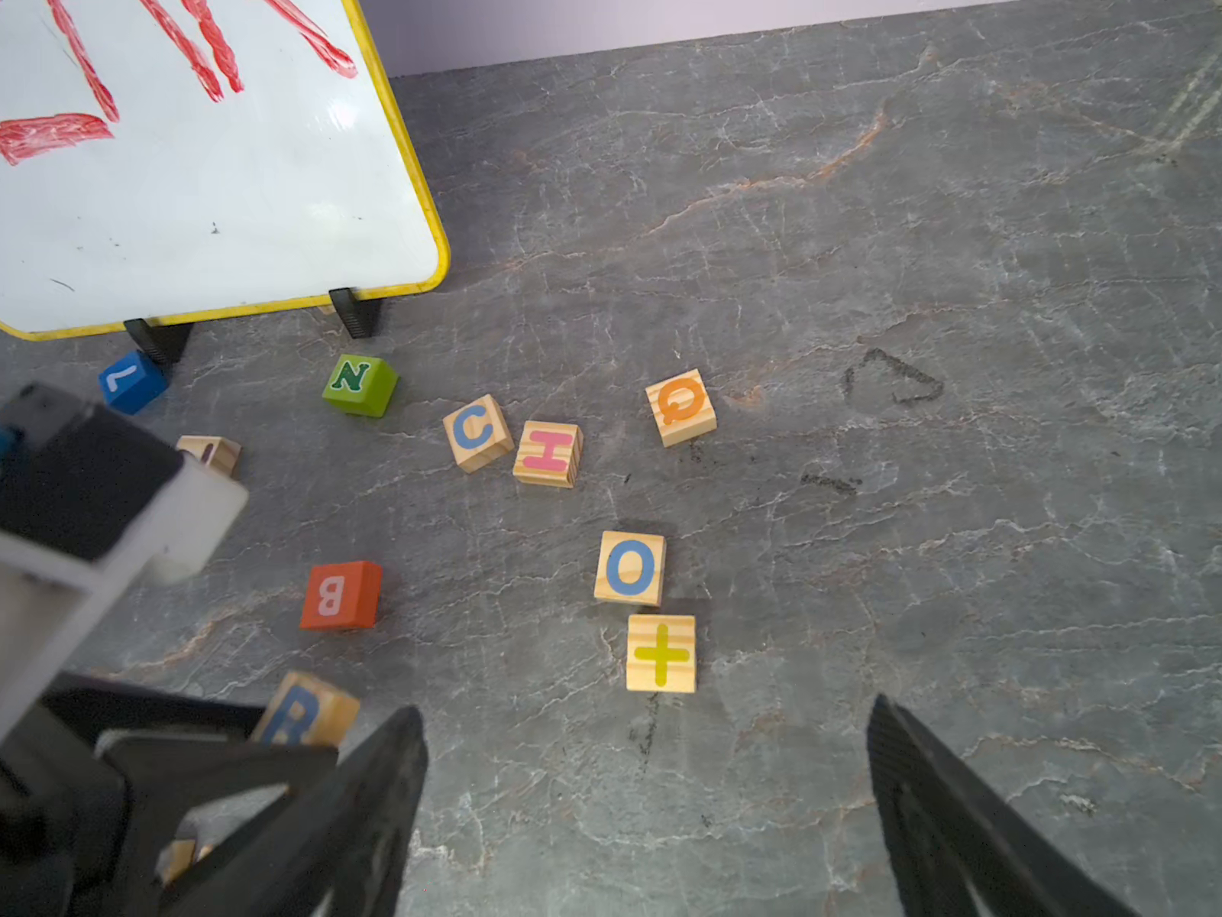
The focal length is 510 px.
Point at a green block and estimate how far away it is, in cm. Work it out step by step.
Position in the image: (363, 380)
Opposite edges: (333, 372), (390, 397)
Size in the image = sqrt((390 - 333)^2 + (397 - 372)^2) = 62 px
True size ≈ 3.5 cm
Distance = focal length * true size / size in the image = 510 * 3.5 / 62 = 28.8 cm
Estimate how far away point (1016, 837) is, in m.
0.06
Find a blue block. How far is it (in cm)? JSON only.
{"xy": [134, 383], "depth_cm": 33.4}
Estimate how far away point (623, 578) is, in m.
0.24
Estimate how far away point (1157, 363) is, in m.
0.26
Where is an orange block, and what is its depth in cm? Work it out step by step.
Position in the image: (343, 590)
Opposite edges: (306, 595), (378, 595)
Size in the image = 378 - 306 = 72 px
True size ≈ 3.5 cm
Distance = focal length * true size / size in the image = 510 * 3.5 / 72 = 24.8 cm
